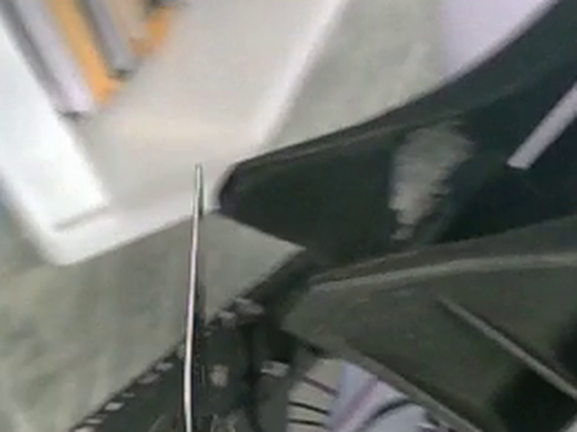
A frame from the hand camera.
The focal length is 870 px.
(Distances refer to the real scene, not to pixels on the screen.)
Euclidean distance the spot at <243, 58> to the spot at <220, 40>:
1.5 centimetres
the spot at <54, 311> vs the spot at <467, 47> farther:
the spot at <467, 47>
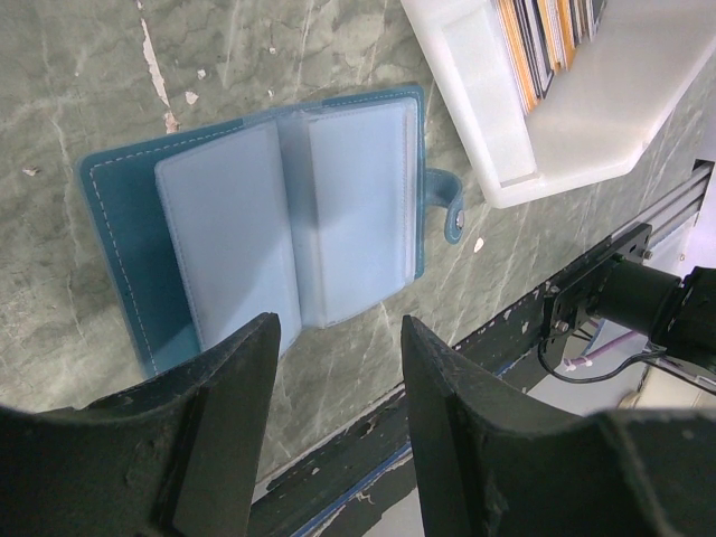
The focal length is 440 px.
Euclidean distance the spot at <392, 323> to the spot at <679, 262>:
59.8 centimetres
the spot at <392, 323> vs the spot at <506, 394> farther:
the spot at <392, 323>
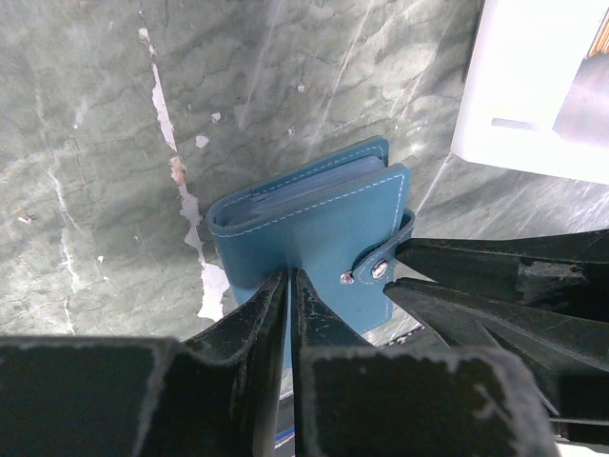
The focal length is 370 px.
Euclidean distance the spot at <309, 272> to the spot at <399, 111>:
7.3 centimetres
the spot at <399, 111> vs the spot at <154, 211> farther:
the spot at <399, 111>
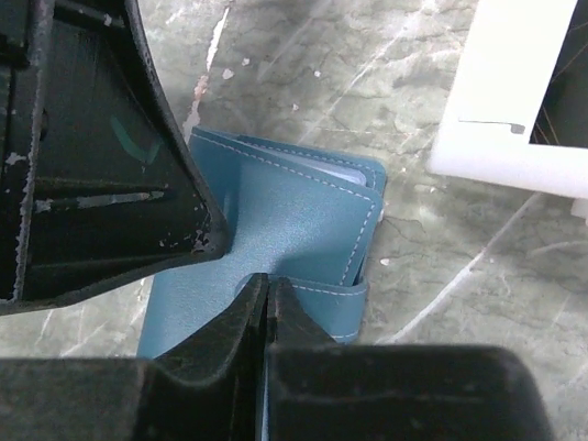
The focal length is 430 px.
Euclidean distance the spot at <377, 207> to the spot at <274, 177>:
3.7 centimetres
